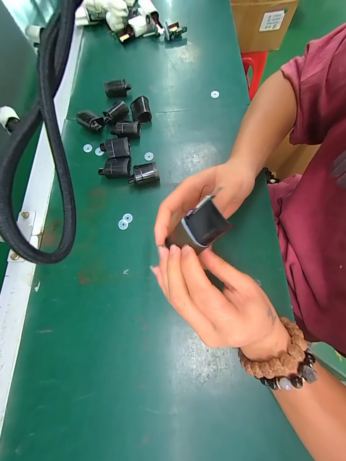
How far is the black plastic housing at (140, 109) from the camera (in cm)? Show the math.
Edges: (139, 96), (145, 123)
Real size ~ 5.6 cm
Size in pixels = sqrt((145 - 139)**2 + (123 - 96)**2) = 28 px
Focal length ~ 170 px
Depth = focal length * real size / size in pixels = 170 * 5.6 / 28 = 34.0 cm
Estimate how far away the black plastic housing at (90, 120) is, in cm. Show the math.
Edges: (76, 113), (103, 127)
Real size ~ 6.1 cm
Size in pixels = sqrt((103 - 76)**2 + (127 - 113)**2) = 30 px
Depth = focal length * real size / size in pixels = 170 * 6.1 / 30 = 34.6 cm
